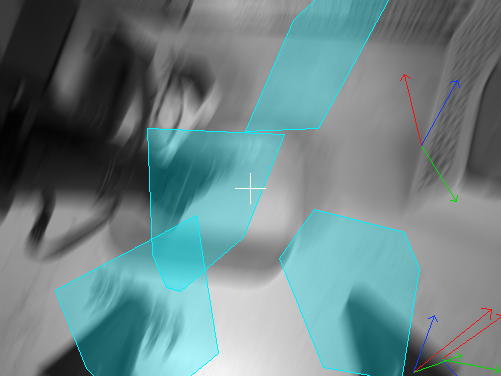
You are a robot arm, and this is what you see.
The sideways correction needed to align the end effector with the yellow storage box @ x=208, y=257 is 5 centimeters left.
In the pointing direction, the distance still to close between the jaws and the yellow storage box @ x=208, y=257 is 16 centimeters.
